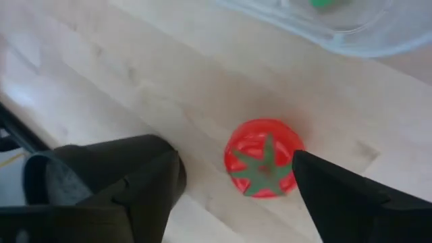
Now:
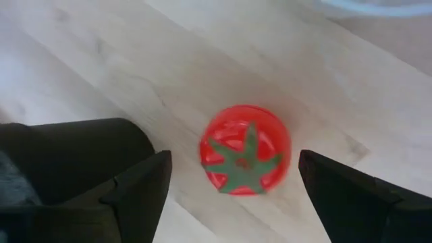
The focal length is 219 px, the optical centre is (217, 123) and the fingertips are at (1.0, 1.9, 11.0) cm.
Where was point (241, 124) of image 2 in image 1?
[259, 135]
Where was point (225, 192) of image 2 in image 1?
[248, 195]
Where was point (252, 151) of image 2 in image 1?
[271, 158]
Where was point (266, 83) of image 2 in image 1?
[280, 98]
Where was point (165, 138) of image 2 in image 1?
[193, 151]
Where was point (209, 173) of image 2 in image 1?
[234, 179]
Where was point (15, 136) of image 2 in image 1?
[76, 155]
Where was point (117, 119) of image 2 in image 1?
[147, 136]
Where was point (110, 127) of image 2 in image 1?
[141, 143]
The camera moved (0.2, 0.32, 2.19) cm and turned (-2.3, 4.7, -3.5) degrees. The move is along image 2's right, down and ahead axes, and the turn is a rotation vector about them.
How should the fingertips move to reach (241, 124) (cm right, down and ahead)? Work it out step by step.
Same point in image 1: (259, 135)
Lens distortion: small
Without the rotation = (259, 135) rotated by (2.3, -4.7, 3.5) degrees = (240, 128)
Disparity in y = 128 - 124 = 4 px, too small to triangulate
Estimated depth ≈ 11.8 cm
Right of the camera = (x - centre x) * depth / focal length = (241 - 217) * 11.8 / 219 = 1.3 cm
Down from the camera = (y - centre y) * depth / focal length = (124 - 123) * 11.8 / 219 = 0.1 cm
From the fingertips = (right, down, depth) - fingertips = (1.3, 0.1, 11.8) - (1.0, 1.9, 11.0) = (0.3, -1.8, 0.8) cm
Would closing now pinch that exact spot? maybe
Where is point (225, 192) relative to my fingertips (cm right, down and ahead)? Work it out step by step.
Same point in image 1: (248, 195)
Lens distortion: small
Without the rotation = (248, 195) rotated by (2.3, -4.7, 3.5) degrees = (226, 186)
Disparity in y = 186 - 192 = -6 px, too small to triangulate
Estimated depth ≈ 12.8 cm
Right of the camera = (x - centre x) * depth / focal length = (225 - 217) * 12.8 / 219 = 0.5 cm
Down from the camera = (y - centre y) * depth / focal length = (192 - 123) * 12.8 / 219 = 4.0 cm
From the fingertips = (right, down, depth) - fingertips = (0.5, 4.0, 12.8) - (1.0, 1.9, 11.0) = (-0.5, 2.1, 1.8) cm
Would closing now pinch that exact spot? no
